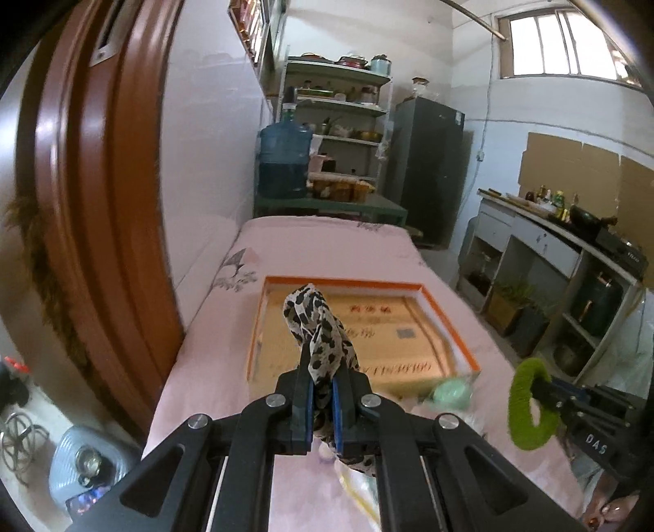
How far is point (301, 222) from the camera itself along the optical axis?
79.4 centimetres

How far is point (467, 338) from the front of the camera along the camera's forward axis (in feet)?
1.277

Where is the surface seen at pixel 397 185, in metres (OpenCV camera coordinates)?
(0.696, -0.954, 2.188)

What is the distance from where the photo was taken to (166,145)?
8.80 inches

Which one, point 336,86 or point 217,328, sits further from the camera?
point 336,86

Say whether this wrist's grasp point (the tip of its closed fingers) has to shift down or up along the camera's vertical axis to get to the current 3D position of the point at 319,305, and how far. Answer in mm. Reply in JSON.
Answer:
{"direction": "up", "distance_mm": 26}

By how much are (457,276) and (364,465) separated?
7.072 ft

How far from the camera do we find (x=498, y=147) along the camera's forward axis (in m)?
1.617

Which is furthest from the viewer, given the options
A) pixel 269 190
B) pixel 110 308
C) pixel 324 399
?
pixel 269 190

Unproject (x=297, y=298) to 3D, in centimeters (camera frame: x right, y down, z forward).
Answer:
(-1.3, 0.7, 12.5)

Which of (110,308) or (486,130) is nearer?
(110,308)

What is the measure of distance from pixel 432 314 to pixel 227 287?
1.246 ft

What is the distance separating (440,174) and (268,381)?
248.5cm

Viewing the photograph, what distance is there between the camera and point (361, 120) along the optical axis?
2130 mm

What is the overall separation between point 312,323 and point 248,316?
0.296m

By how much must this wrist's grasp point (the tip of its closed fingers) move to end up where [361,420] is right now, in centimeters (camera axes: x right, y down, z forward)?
(1.1, 0.6, -6.2)

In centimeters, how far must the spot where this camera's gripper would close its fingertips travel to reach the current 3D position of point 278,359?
19.7

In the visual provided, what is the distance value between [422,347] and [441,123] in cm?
233.6

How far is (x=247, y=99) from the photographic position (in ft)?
2.080

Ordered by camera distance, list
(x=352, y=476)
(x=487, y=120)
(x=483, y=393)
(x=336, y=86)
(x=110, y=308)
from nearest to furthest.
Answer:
(x=352, y=476) < (x=110, y=308) < (x=483, y=393) < (x=487, y=120) < (x=336, y=86)

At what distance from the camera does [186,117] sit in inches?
10.00

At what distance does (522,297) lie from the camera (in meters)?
1.178

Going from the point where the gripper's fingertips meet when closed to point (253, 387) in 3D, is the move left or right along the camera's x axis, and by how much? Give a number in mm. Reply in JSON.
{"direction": "left", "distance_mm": 73}

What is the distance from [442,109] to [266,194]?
72.82 inches

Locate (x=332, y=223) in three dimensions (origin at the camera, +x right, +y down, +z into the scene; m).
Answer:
(0.027, -0.207, 0.814)

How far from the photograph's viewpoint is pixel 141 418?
0.299 m

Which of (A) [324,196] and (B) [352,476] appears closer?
(B) [352,476]
